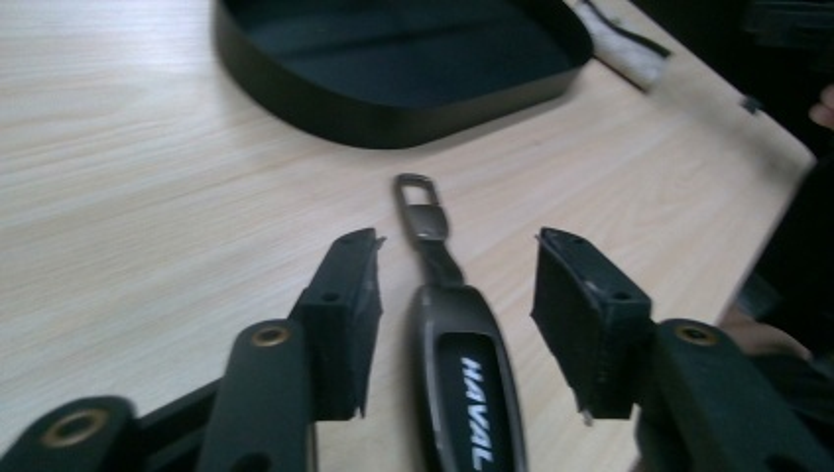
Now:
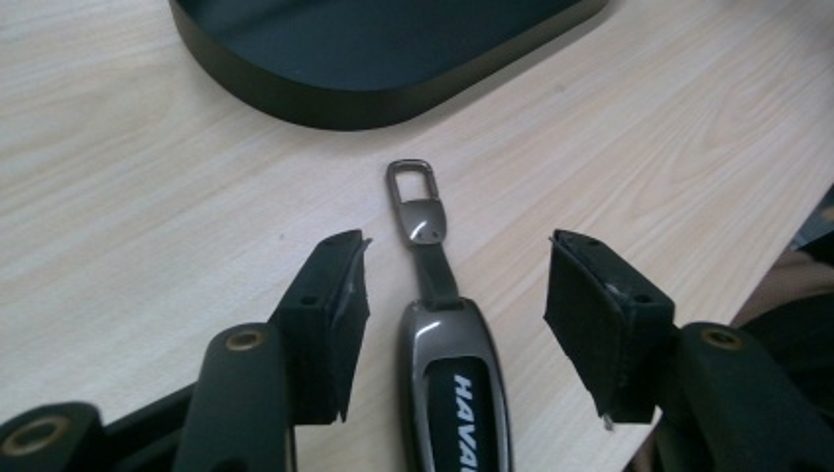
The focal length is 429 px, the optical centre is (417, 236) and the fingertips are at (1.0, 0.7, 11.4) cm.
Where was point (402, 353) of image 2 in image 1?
[413, 328]
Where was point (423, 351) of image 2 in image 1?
[435, 323]
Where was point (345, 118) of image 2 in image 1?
[357, 134]
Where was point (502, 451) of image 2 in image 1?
[514, 431]
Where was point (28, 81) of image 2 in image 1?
[73, 68]
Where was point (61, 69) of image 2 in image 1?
[106, 64]
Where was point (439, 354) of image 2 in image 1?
[449, 328]
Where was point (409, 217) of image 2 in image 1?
[416, 217]
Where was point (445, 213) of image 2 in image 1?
[447, 218]
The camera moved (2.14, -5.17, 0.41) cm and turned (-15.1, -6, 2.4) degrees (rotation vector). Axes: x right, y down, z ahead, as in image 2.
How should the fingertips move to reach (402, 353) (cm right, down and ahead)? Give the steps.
Match in image 1: (413, 328)
Lens distortion: small
With the camera's turn undone = (413, 328) rotated by (15.1, 6, -2.4) degrees = (459, 213)
Parallax in y = 213 - 353 = -140 px
Pixels from centre = 213 - 236 = -23 px
Depth = (focal length × move down - pixels from centre × move ahead) / parallax = (429 × (-5.17) - (-23) × 0.41) / (-140) = (-2217.93 - (-9.43)) / (-140) = -2208.5 / (-140) = 15.8 cm
Right of the camera = (x - centre x) × depth / focal length = (402 - 417) × 15.8 / 429 = -0.6 cm
Down from the camera = (y - centre y) × depth / focal length = (353 - 236) × 15.8 / 429 = 4.3 cm
From the fingertips = (right, down, depth) - fingertips = (-0.6, 4.3, 15.8) - (1.0, 0.7, 11.4) = (-1.6, 3.6, 4.4) cm
Would closing now pinch that exact spot? no
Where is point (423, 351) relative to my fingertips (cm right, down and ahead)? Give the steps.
Match in image 1: (435, 323)
Lens distortion: small
With the camera's turn undone = (435, 323) rotated by (15.1, 6, -2.4) degrees = (481, 207)
Parallax in y = 207 - 351 = -144 px
Pixels from centre = 207 - 236 = -29 px
Depth = (focal length × move down - pixels from centre × move ahead) / parallax = (429 × (-5.17) - (-29) × 0.41) / (-144) = (-2217.93 - (-11.89)) / (-144) = -2206.04 / (-144) = 15.3 cm
Right of the camera = (x - centre x) × depth / focal length = (423 - 417) × 15.3 / 429 = 0.2 cm
Down from the camera = (y - centre y) × depth / focal length = (351 - 236) × 15.3 / 429 = 4.1 cm
From the fingertips = (right, down, depth) - fingertips = (0.2, 4.1, 15.3) - (1.0, 0.7, 11.4) = (-0.8, 3.4, 3.9) cm
Would closing now pinch that exact spot? no
